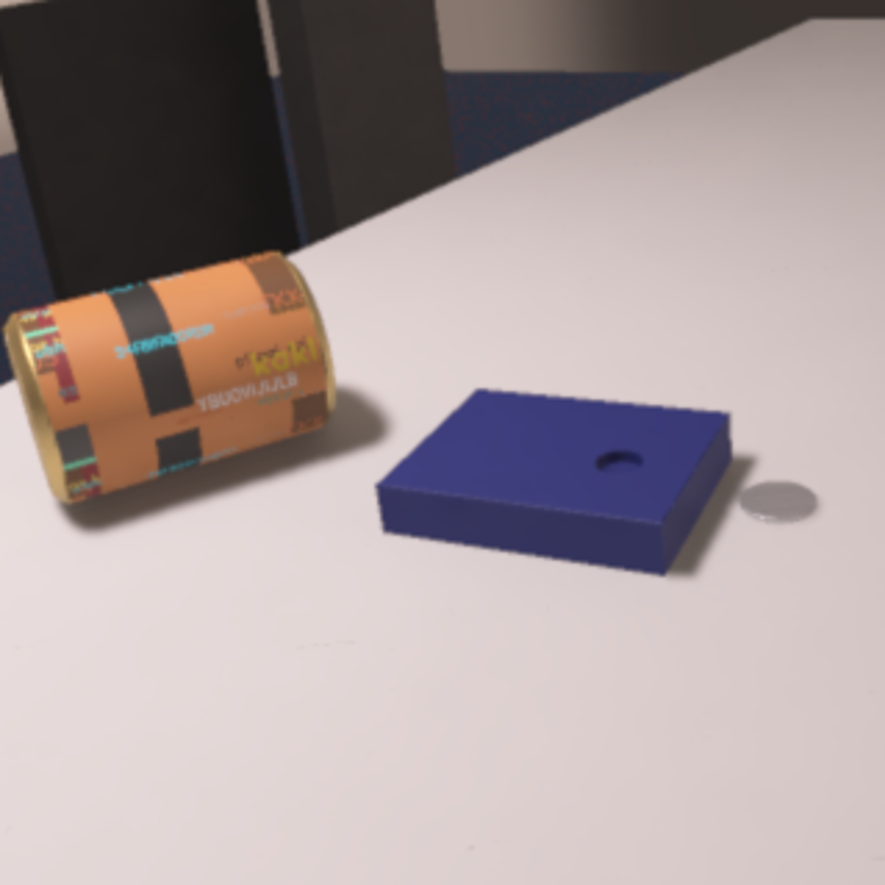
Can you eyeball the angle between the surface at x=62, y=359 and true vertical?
46 deg.
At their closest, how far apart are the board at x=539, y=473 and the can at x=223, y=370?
4.9 centimetres.
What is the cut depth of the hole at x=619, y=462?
0.5 centimetres.
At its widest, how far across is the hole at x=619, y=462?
1.7 centimetres.
